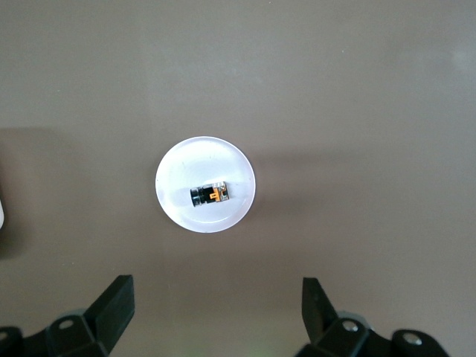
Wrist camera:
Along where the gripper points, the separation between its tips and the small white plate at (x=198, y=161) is 386 millimetres.
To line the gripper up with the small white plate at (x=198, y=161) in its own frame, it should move 62 millimetres to the left and 49 millimetres up.
